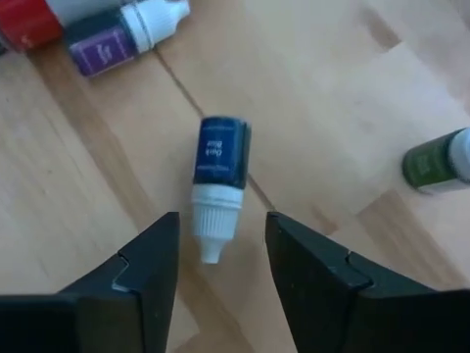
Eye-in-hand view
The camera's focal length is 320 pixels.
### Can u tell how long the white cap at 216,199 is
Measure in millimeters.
Somewhere around 26 millimetres.

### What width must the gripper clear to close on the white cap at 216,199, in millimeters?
That'd be about 14 millimetres.

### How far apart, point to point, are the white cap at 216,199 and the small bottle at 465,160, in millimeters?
Just about 75 millimetres.

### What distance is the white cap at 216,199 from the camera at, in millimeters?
About 103 millimetres from the camera.

